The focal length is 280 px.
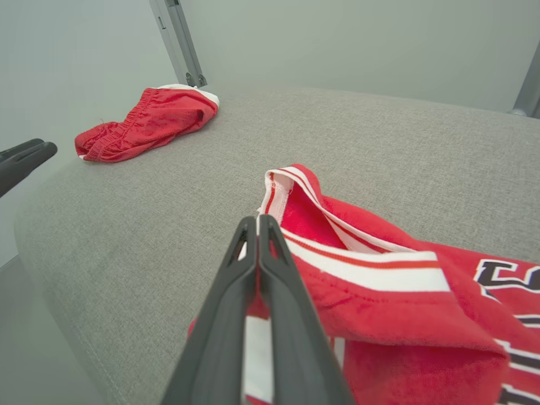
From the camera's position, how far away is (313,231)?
214 mm

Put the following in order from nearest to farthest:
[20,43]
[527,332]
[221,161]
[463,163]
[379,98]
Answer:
[527,332] → [463,163] → [221,161] → [379,98] → [20,43]

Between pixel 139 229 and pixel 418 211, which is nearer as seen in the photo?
pixel 418 211

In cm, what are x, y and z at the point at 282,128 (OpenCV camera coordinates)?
(1.6, -10.1, 38.2)

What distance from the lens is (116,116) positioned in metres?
0.828

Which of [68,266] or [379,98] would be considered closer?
[68,266]

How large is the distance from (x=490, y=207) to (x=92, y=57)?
0.926 metres

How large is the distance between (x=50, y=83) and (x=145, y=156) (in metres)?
0.524

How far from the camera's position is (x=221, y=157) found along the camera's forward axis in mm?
357

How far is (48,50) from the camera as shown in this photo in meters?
0.638

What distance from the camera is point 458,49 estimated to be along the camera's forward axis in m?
0.571

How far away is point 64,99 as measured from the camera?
70.2 cm

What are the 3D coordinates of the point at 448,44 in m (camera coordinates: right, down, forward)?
(0.361, -0.319, 0.575)

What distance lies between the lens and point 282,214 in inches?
8.57

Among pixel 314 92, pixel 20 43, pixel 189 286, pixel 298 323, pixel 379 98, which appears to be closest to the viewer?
pixel 298 323

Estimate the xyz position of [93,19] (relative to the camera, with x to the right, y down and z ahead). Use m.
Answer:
(-0.475, -0.497, 0.695)

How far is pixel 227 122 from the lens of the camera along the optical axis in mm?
426

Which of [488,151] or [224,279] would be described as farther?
[488,151]

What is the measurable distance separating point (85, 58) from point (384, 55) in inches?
30.53

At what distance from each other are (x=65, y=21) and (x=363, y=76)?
77.2 centimetres

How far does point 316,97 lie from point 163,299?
37.1cm

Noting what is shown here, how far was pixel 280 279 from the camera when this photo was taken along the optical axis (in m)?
0.077

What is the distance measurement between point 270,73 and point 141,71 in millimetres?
412
